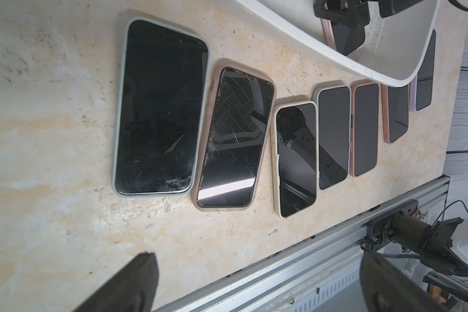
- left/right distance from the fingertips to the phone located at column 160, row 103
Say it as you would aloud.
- Eighty-five millimetres left.
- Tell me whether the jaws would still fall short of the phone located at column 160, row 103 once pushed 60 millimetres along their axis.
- Yes.
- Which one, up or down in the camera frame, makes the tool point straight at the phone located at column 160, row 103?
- Up.
